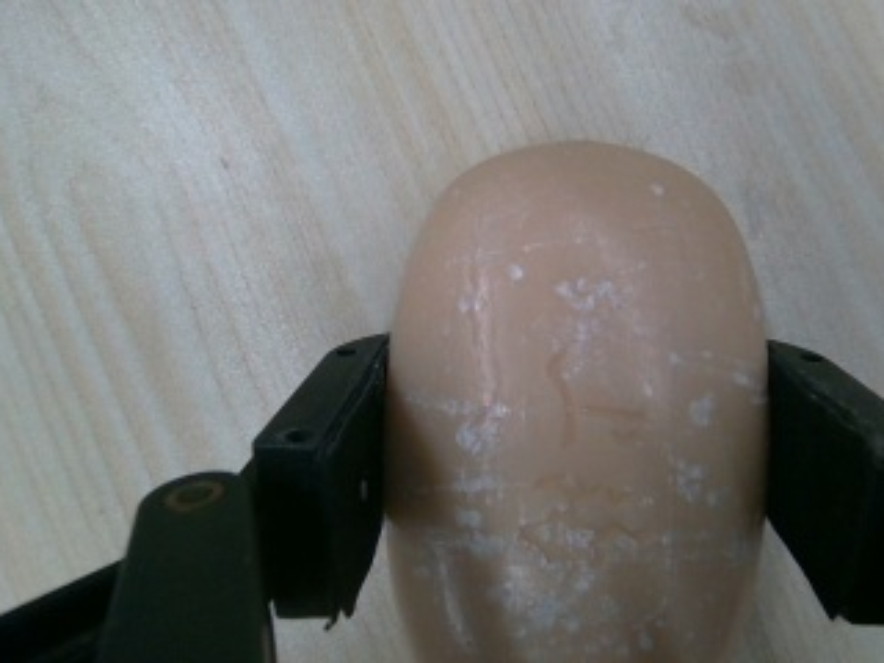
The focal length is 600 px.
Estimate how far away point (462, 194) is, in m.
0.08
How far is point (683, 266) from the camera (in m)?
0.08
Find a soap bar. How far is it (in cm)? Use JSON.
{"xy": [578, 396], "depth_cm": 7.2}
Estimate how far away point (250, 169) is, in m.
0.11
